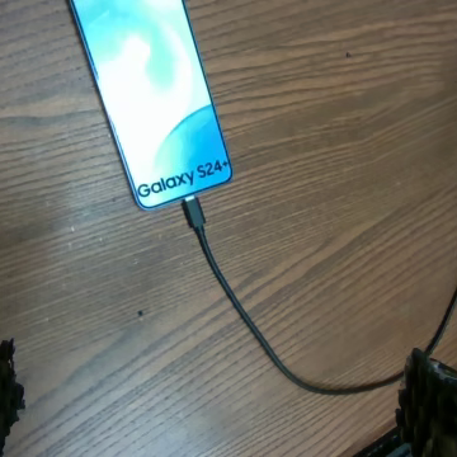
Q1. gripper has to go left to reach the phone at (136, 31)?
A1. yes

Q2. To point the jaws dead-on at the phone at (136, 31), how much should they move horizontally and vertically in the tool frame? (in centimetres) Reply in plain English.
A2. In gripper coordinates, pointing the fingers straight at the phone at (136, 31) calls for a shift of 5.0 centimetres left and 7.1 centimetres up.

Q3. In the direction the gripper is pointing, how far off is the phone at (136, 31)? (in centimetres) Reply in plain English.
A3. The remaining forward travel before the fingers are even with the phone at (136, 31) is 23.1 centimetres.

